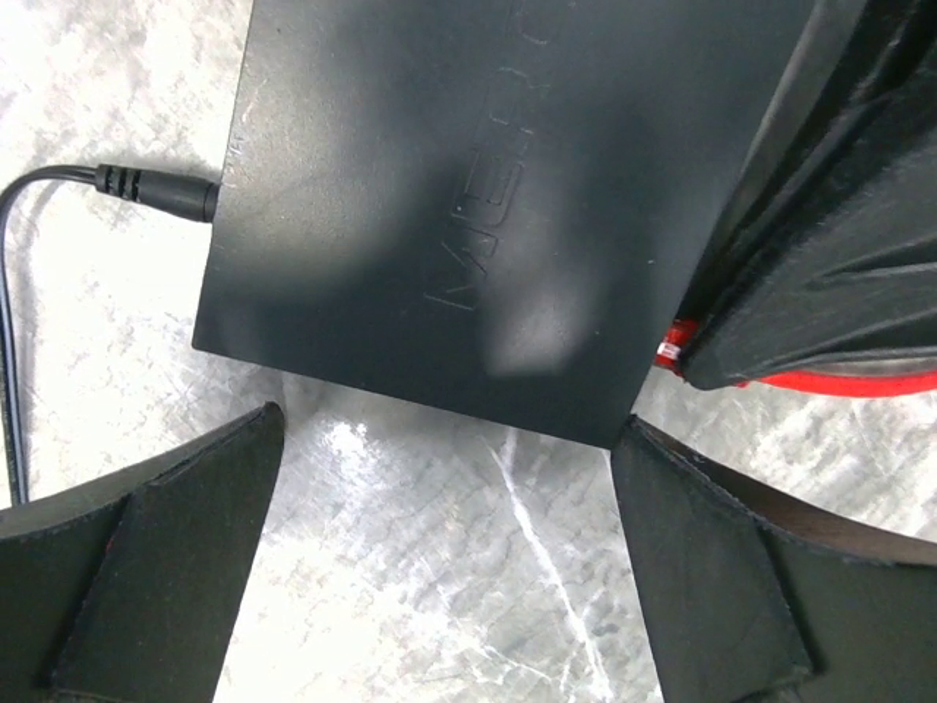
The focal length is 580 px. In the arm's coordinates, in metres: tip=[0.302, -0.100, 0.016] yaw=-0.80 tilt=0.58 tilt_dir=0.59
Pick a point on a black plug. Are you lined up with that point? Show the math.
Black plug: pixel (183, 196)
Going straight down, the gripper lands at: (441, 408)
Offset right in the picture ≈ -0.057 m
Offset up in the picture ≈ 0.057 m
Picture right, in the arm's axes = (cos(yaw), sin(yaw)) = (cos(-0.80), sin(-0.80)) = (0.697, -0.717)
Picture up, in the arm's axes = (-sin(yaw), cos(yaw)) = (0.717, 0.697)
Move = offset right · picture right + offset up · picture up = -0.057 · (0.697, -0.717) + 0.057 · (0.717, 0.697) = (0.001, 0.081) m
Target = tip + move = (0.302, -0.100) + (0.001, 0.081) = (0.303, -0.019) m
Length of the move = √(0.001² + 0.081²) = 0.081 m
Lined up (within 0.02 m)? 0.081 ≥ 0.02, so no
